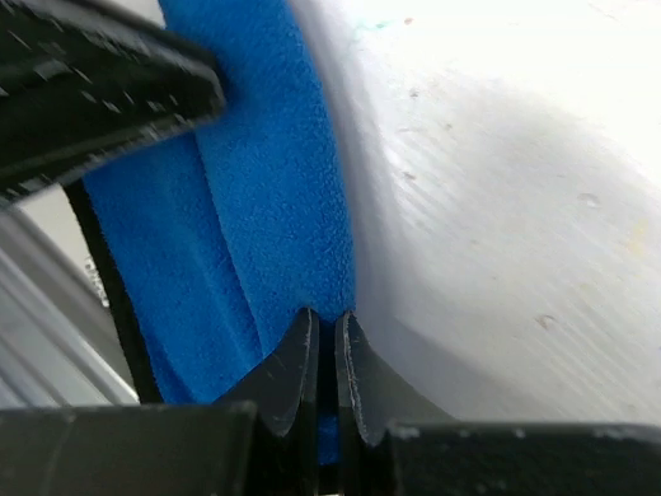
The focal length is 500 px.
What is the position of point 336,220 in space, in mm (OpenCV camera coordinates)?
(2, -8, 148)

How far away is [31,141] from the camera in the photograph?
124 mm

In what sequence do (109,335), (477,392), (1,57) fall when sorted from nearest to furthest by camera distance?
1. (1,57)
2. (477,392)
3. (109,335)

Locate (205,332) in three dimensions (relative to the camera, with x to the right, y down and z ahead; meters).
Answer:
(-0.043, 0.029, 0.173)

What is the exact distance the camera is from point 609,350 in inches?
5.34

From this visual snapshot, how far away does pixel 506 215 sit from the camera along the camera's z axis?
5.59 inches

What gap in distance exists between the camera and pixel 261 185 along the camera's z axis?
0.491 feet

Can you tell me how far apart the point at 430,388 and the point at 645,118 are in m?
0.098

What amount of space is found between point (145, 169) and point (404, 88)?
0.088 metres

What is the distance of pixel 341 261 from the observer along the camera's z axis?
0.480 feet

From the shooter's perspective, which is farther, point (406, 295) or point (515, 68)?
point (406, 295)

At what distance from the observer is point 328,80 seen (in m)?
0.159

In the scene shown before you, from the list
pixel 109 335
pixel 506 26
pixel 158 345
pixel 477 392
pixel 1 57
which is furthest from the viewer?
pixel 109 335

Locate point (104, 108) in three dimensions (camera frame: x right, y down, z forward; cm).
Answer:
(-5.6, -3.5, 12.5)

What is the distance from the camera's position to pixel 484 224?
14.5 centimetres

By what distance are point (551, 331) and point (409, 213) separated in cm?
5.4

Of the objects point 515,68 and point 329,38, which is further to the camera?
point 329,38

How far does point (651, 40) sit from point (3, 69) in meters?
0.152

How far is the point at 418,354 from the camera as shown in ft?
0.529

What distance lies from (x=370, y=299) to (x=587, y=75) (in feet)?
0.292

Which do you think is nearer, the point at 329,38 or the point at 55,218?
the point at 329,38

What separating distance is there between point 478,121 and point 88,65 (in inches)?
4.00

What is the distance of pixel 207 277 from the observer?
0.167 metres
